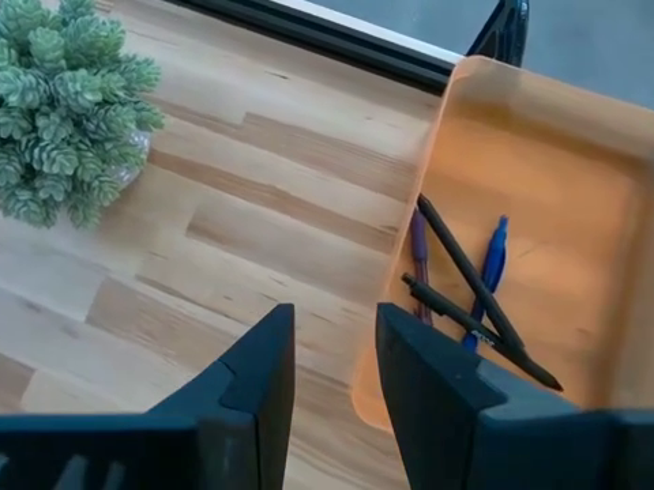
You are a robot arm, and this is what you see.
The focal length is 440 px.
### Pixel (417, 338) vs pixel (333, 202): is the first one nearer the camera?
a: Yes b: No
a

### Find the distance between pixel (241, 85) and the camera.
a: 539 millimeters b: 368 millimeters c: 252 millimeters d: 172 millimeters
b

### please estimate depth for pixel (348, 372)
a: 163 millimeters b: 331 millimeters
b

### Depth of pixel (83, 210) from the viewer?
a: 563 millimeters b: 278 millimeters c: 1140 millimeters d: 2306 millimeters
b

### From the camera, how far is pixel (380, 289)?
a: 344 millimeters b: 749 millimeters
a

